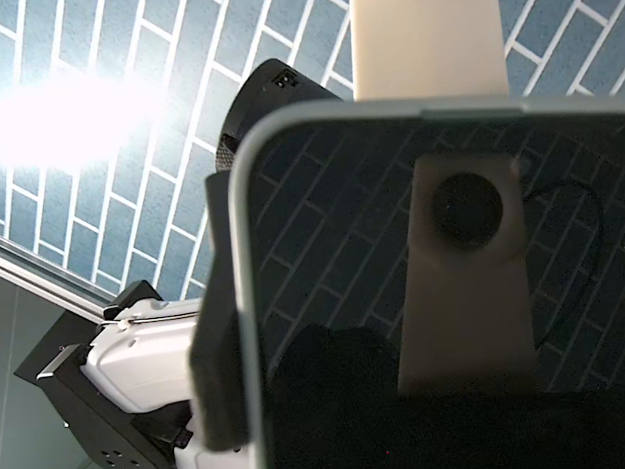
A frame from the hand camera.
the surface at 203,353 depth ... 3.1 inches
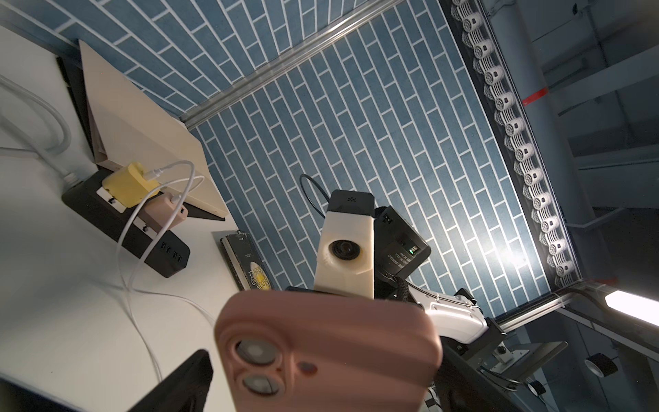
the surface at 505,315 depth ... 30.8 inches
